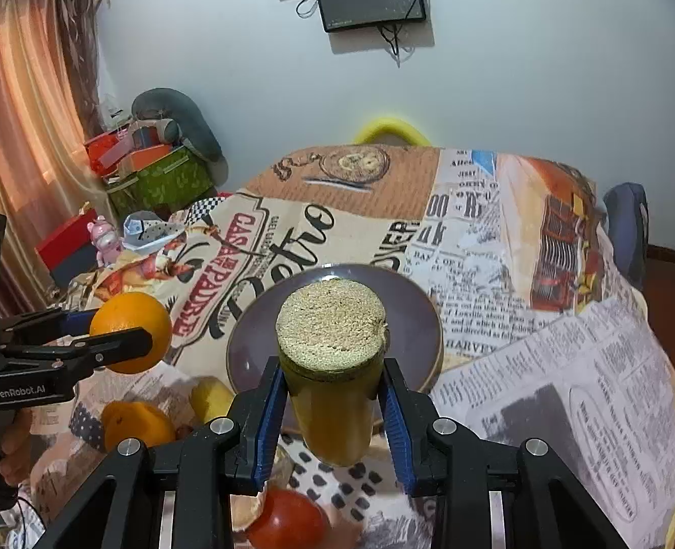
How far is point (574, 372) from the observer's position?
0.677 feet

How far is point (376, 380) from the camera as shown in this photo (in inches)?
3.81

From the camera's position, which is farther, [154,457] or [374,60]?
[374,60]

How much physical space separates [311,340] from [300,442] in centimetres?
16.5

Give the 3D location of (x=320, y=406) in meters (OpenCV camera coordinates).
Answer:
(-0.005, 0.042, 0.094)

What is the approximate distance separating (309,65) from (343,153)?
0.863m

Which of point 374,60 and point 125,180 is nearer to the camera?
point 374,60

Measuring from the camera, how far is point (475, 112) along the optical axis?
105.1 centimetres

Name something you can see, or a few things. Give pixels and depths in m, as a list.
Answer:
- red tomato [288, 523]: 0.135 m

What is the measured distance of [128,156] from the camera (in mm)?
1185

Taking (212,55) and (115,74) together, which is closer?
(212,55)

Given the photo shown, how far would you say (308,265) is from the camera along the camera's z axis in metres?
0.412

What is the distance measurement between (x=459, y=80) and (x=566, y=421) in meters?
1.228

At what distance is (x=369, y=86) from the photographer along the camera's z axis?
3.699 ft

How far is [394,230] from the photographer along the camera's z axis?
17.35 inches

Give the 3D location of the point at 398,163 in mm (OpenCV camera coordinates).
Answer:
(115, -209, 558)

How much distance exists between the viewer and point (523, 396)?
207mm

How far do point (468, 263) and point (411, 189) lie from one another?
0.655 feet
